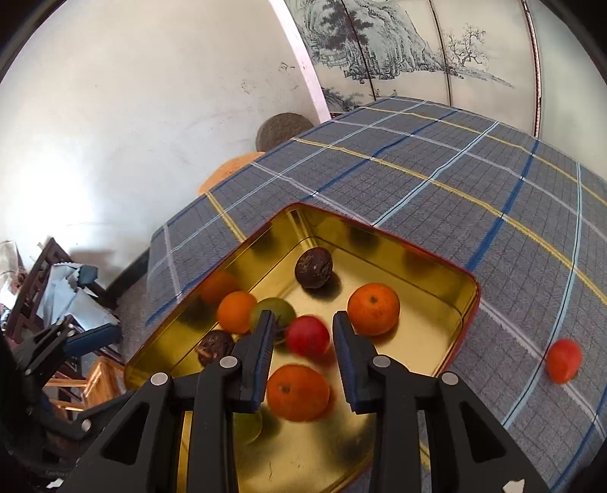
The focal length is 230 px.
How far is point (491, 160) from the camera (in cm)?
23.6
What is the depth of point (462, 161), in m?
0.253
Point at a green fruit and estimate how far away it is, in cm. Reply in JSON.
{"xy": [268, 303], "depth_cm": 17.0}
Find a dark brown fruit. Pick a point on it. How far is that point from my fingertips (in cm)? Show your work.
Where the fingertips would meet: at (304, 321), depth ≈ 12.9 cm
Dark brown fruit: at (315, 264), depth ≈ 18.7 cm
Forward = object depth - fingertip depth = 18.7 - 12.9 = 5.8 cm
Right of the fingertips ≈ 0.9 cm
Down from the fingertips ≈ -3.1 cm
Straight-line distance = √(forward² + right² + down²) = √(5.8² + 0.9² + (-3.1)²) = 6.6 cm
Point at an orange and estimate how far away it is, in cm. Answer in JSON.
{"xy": [374, 307], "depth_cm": 14.5}
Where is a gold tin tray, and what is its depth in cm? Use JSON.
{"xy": [321, 456], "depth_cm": 11.4}
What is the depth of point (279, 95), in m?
1.383
